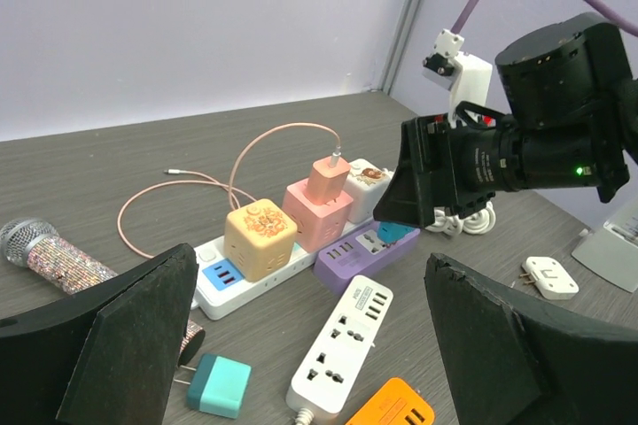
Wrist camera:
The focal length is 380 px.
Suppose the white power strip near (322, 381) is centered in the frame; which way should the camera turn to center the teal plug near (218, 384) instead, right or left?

Left.

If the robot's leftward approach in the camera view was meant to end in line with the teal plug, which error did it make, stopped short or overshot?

Stopped short.

